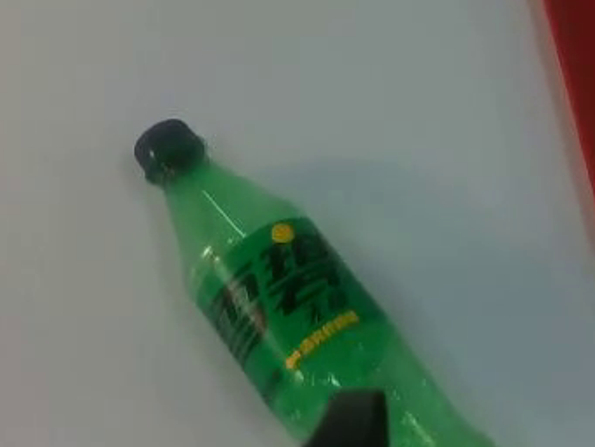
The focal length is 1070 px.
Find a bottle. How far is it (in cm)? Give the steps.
Pixel: (285, 304)
Edges: (260, 391), (373, 300)
Size in pixels = √((373 - 260)² + (391 - 300)²) = 145 px
Physical size ≈ 5.7 cm
Depth = focal length · physical size / size in pixels = 1070 · 5.7 / 145 = 42.1 cm
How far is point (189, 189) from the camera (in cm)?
48.0
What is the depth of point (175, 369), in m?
0.46
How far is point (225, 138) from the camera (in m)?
0.53
